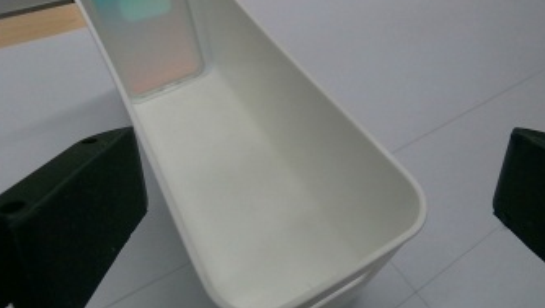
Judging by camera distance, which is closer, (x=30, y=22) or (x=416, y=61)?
(x=416, y=61)

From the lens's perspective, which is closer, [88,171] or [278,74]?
[88,171]

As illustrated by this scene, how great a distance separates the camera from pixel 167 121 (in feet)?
0.99

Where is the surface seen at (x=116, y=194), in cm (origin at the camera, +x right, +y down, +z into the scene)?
(-3.4, 0.9, 8.0)

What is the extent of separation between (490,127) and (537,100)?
0.245 ft

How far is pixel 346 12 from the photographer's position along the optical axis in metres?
0.42

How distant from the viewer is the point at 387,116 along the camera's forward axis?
12.27 inches

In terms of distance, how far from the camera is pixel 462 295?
0.694ft

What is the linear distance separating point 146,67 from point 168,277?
18.2 cm

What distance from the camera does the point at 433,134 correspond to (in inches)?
11.78

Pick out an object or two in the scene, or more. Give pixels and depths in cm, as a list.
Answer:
- bin (278, 188): 26.1 cm
- phone-like slab (147, 30): 30.3 cm

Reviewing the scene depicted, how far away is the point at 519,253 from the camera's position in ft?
0.76

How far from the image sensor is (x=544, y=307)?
20.7cm

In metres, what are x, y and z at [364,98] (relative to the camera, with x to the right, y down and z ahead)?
(0.086, -0.052, 0.327)

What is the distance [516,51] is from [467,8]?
0.09 m

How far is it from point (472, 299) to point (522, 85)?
245 mm

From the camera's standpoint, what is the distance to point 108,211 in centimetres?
7.7

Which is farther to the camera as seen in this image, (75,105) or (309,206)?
(75,105)
